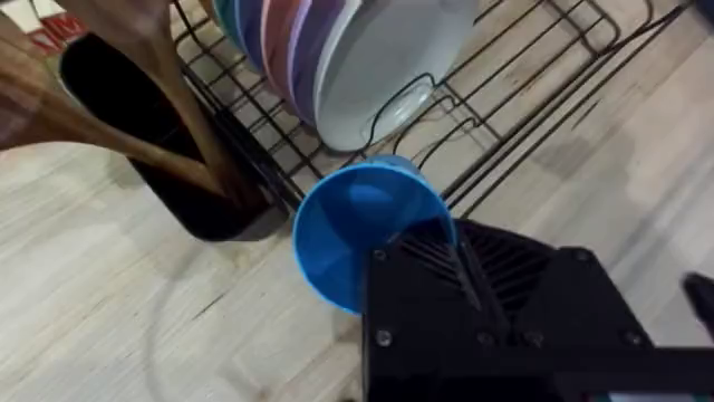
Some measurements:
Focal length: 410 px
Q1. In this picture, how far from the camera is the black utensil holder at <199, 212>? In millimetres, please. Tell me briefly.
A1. From the lens, the black utensil holder at <199, 212> is about 261mm away.

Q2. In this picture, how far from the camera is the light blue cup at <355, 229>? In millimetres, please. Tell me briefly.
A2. From the lens, the light blue cup at <355, 229> is about 209mm away.

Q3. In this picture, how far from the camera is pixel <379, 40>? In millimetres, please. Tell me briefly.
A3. From the lens, pixel <379, 40> is about 300mm away.

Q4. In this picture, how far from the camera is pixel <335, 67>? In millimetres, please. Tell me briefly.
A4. From the lens, pixel <335, 67> is about 284mm away.

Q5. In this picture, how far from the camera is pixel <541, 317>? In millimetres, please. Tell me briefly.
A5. From the lens, pixel <541, 317> is about 130mm away.

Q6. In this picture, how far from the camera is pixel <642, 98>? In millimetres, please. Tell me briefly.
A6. From the lens, pixel <642, 98> is about 423mm away.

